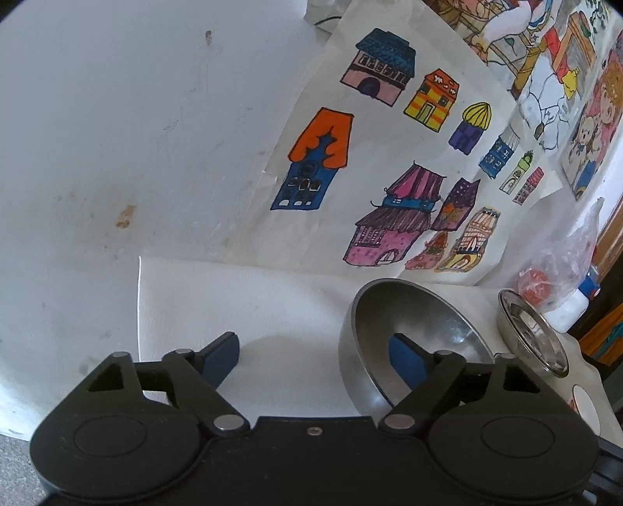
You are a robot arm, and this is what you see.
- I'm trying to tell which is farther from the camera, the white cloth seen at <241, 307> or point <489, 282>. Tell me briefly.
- Point <489, 282>, by depth.
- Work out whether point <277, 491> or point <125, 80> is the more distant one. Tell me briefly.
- Point <125, 80> lies farther out.
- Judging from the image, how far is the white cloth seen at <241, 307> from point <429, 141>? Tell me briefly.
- They're about 0.188 m apart.
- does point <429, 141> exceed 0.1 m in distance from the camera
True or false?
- true
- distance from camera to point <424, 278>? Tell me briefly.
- About 0.329 m.
